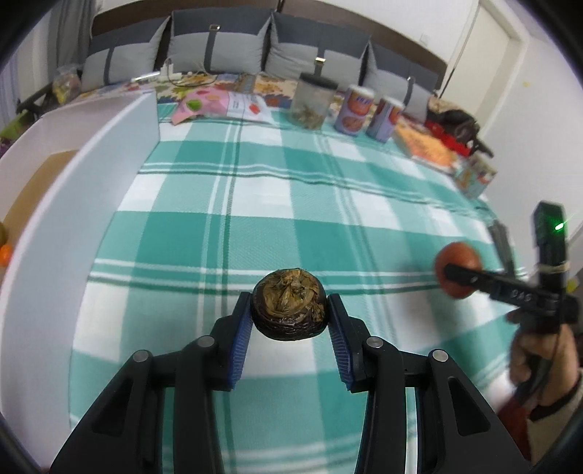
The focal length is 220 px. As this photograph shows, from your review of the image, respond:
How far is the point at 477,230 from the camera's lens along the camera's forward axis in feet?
1.282

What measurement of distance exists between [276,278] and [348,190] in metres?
0.268

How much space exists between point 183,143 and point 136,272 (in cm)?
24.9

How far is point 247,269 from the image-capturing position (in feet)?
0.733

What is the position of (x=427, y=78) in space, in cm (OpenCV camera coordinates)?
(94.5, -110.0, 100.5)

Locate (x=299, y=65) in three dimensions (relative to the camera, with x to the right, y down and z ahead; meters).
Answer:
(0.058, -0.940, 0.933)

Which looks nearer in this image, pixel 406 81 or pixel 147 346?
pixel 147 346

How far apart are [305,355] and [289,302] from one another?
112 mm

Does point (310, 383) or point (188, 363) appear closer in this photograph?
point (188, 363)

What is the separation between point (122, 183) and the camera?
23.0 centimetres

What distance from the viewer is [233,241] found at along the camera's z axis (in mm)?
239

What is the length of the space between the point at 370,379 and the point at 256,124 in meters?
0.464

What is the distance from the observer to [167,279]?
0.195 meters

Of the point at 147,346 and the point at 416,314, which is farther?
the point at 416,314

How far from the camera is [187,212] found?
247mm

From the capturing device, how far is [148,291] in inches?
7.18

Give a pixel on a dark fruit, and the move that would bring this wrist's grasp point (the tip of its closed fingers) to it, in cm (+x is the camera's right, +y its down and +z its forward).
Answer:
(288, 304), offset (0.0, -0.6, -3.0)

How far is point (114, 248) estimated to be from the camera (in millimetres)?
196
